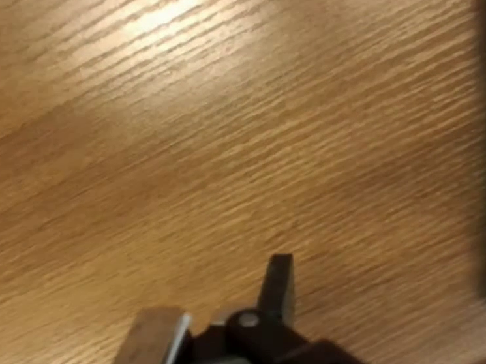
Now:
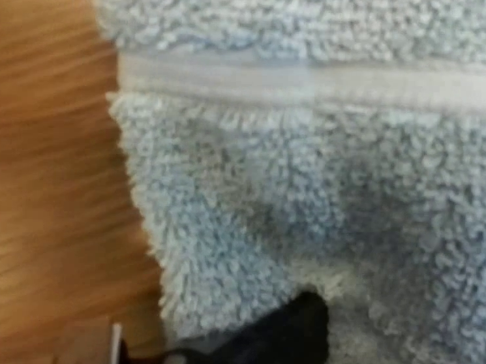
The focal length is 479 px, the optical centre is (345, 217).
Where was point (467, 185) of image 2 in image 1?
out of view
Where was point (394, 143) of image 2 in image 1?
out of view
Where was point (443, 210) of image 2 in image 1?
out of view
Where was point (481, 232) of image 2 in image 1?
out of view
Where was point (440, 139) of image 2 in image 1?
out of view
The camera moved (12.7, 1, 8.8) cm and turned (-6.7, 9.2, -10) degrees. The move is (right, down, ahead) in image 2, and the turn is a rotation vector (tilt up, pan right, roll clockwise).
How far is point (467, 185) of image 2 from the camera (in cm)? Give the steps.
Same point in image 1: out of view, so can't triangulate
Depth by eye ≈ 10.7 cm
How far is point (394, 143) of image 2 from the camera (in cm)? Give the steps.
Same point in image 1: out of view, so can't triangulate
Depth by eye ≈ 10.6 cm
